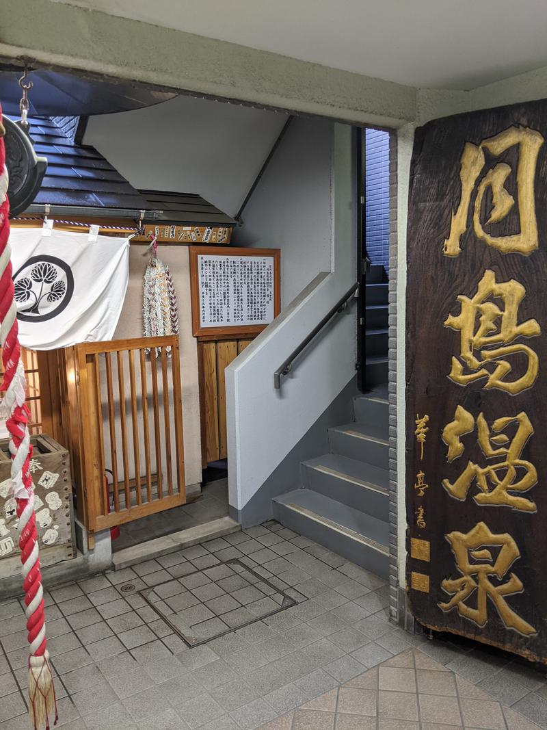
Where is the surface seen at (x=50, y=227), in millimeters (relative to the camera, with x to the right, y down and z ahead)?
(-1690, -1043, 4332)

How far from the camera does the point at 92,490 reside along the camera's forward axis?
4496 millimetres

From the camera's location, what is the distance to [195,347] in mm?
5977

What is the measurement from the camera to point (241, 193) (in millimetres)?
6625

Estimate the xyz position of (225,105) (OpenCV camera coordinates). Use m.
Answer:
(-0.49, -2.65, 5.83)

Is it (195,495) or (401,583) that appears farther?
(195,495)

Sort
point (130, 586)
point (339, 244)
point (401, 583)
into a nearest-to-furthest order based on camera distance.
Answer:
point (401, 583) < point (130, 586) < point (339, 244)

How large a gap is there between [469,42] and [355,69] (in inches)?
23.7

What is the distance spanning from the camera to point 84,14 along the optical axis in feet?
7.44

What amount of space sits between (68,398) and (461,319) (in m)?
3.18

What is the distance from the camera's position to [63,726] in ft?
9.78

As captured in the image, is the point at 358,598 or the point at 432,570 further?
the point at 358,598

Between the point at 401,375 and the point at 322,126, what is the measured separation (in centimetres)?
323

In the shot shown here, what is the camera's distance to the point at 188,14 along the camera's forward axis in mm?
2309

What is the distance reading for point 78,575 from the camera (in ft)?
14.8

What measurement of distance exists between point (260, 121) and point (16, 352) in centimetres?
521

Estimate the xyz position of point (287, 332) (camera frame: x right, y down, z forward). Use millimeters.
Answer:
(134, -313, 5449)

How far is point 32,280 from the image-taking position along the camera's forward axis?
427 cm

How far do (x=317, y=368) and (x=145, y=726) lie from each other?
352 cm

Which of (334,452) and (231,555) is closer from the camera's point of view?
(231,555)

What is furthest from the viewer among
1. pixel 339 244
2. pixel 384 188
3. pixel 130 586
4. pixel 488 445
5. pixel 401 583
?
pixel 384 188

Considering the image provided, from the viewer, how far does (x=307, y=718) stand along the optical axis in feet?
9.84

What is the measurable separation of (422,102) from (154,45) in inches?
65.8
